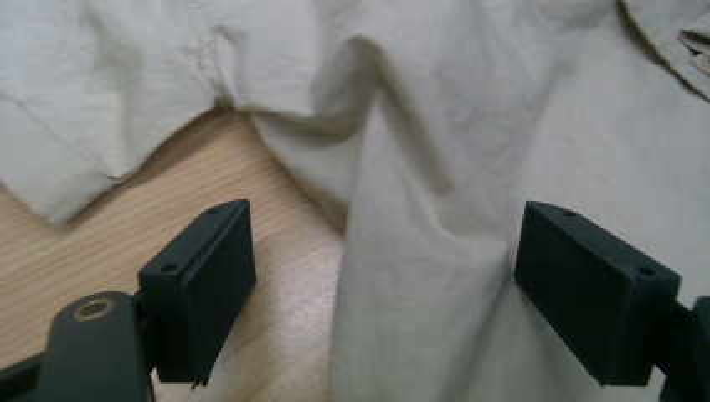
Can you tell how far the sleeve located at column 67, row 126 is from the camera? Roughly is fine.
approx. 13 centimetres
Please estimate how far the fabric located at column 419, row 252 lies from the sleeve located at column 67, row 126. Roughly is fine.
approx. 13 centimetres
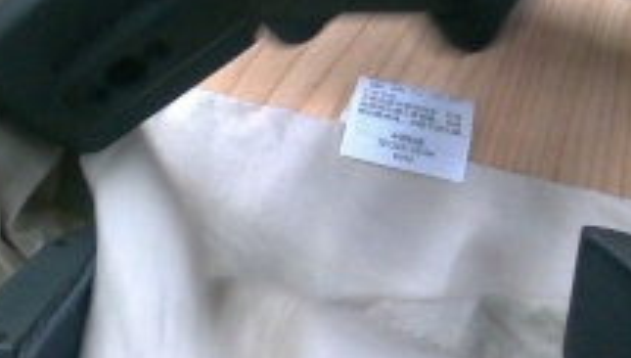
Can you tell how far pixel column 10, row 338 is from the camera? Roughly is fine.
approx. 6 centimetres
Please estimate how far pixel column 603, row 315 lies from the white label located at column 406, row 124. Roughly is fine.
approx. 7 centimetres
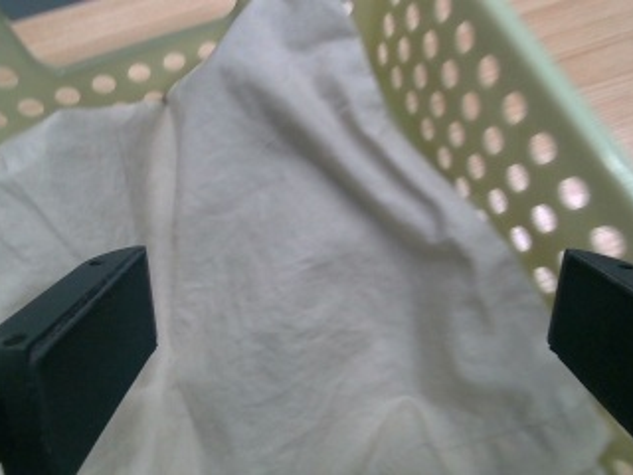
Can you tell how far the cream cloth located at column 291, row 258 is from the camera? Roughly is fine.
approx. 15 centimetres
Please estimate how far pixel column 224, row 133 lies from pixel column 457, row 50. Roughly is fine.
approx. 9 centimetres
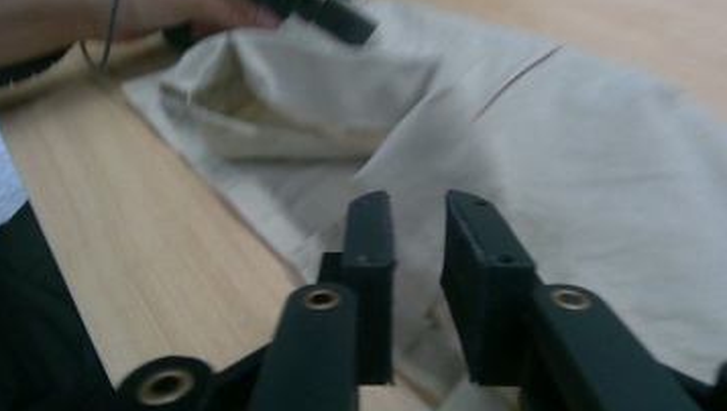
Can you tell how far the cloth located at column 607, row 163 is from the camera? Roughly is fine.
approx. 23 centimetres
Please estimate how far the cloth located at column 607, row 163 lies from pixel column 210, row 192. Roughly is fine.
approx. 22 centimetres
